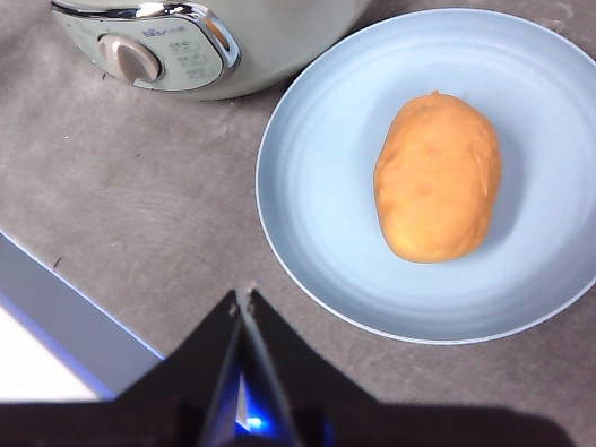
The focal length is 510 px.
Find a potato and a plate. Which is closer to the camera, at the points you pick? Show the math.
Potato: pixel (439, 163), depth ≈ 24.9 cm
Plate: pixel (519, 72), depth ≈ 30.2 cm
Compare the depths: 24.9 < 30.2
Closer to the camera: potato
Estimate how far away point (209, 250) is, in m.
0.34
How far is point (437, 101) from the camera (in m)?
0.27
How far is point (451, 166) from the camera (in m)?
0.25
